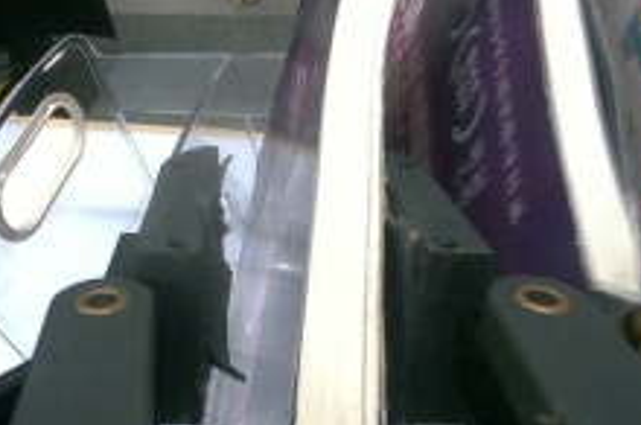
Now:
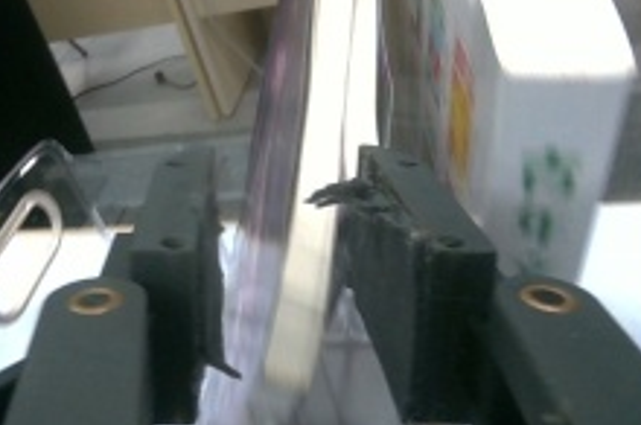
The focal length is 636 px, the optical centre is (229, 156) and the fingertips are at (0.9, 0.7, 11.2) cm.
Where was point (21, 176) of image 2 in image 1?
[44, 71]
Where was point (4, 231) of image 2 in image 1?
[22, 137]
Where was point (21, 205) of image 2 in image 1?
[43, 107]
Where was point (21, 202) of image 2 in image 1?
[43, 104]
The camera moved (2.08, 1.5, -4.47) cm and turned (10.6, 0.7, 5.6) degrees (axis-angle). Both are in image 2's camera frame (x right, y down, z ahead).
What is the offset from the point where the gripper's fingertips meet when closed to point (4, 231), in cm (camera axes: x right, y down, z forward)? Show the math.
In image 1: (22, 137)
Lens distortion: small
Corrected for the turn = (22, 137) rotated by (-10.6, -0.7, -5.6) degrees = (15, 277)
Disparity in y = 277 - 231 = 46 px
Pixels from centre = 277 - 156 = 121 px
Depth = (focal length * move down - pixels from centre * move ahead) / disparity = (636 * 1.5 - 121 * (-4.47)) / 46 = (954 - (-540.87)) / 46 = 1494.87 / 46 = 32.5 cm
Right of the camera = (x - centre x) * depth / focal length = (4 - 229) * 32.5 / 636 = -11.5 cm
Down from the camera = (y - centre y) * depth / focal length = (231 - 156) * 32.5 / 636 = 3.8 cm
From the fingertips = (right, down, depth) - fingertips = (-11.5, 3.8, 32.5) - (0.9, 0.7, 11.2) = (-12.4, 3.1, 21.3) cm
If I closed now, would that point be between the fingertips? no
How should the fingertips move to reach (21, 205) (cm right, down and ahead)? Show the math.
In image 1: (43, 107)
Lens distortion: small
Corrected for the turn = (43, 107) rotated by (-10.6, -0.7, -5.6) degrees = (35, 244)
Disparity in y = 244 - 205 = 39 px
Pixels from centre = 244 - 156 = 88 px
Depth = (focal length * move down - pixels from centre * move ahead) / disparity = (636 * 1.5 - 88 * (-4.47)) / 39 = (954 - (-393.36)) / 39 = 1347.36 / 39 = 34.5 cm
Right of the camera = (x - centre x) * depth / focal length = (21 - 229) * 34.5 / 636 = -11.3 cm
Down from the camera = (y - centre y) * depth / focal length = (205 - 156) * 34.5 / 636 = 2.7 cm
From the fingertips = (right, down, depth) - fingertips = (-11.3, 2.7, 34.5) - (0.9, 0.7, 11.2) = (-12.2, 2.0, 23.3) cm
If I closed now, would that point be between the fingertips? no
